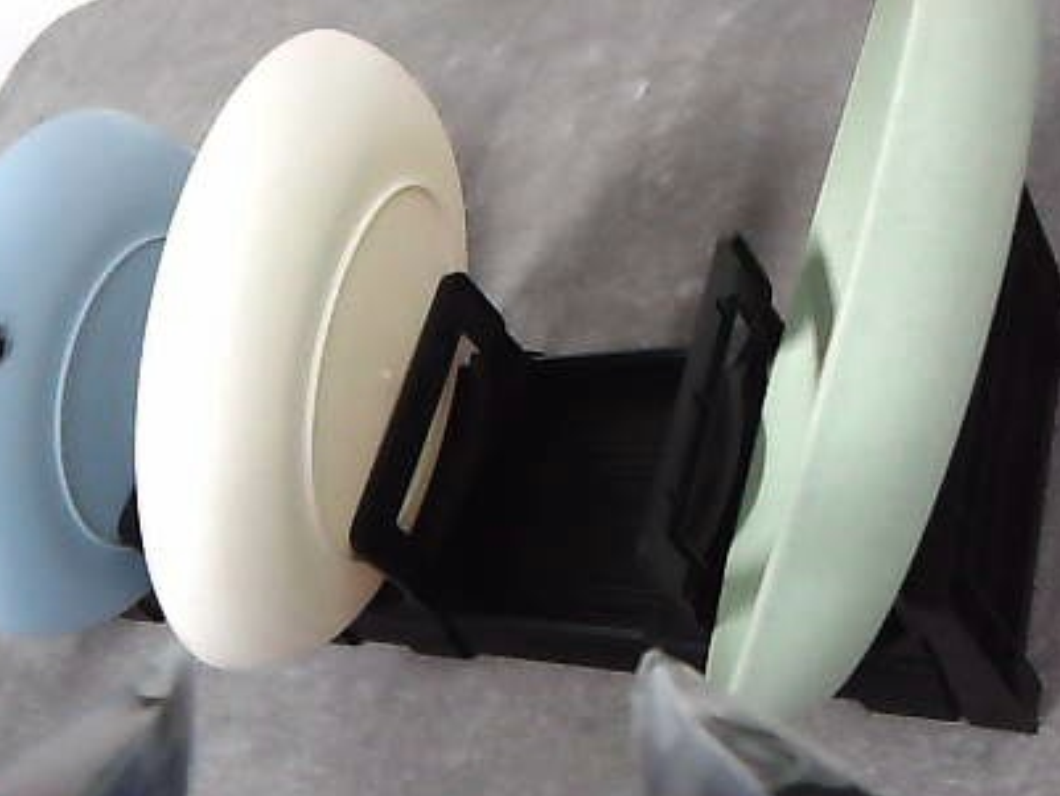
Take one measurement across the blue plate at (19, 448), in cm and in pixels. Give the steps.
True span ~ 17.7 cm
Edges: (12, 630), (63, 114)
Span in the image = sqrt((63 - 12)**2 + (630 - 114)**2) = 519 px
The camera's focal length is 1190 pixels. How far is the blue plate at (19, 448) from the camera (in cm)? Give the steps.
Distance from the camera = focal length * true span / span in the image = 1190 * 17.7 / 519 = 40.6 cm
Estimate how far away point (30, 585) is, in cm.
40.5
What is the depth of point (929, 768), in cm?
30.9
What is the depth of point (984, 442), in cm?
27.1
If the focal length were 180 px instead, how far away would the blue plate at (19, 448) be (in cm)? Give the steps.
Distance from the camera = focal length * true span / span in the image = 180 * 17.7 / 519 = 6.1 cm
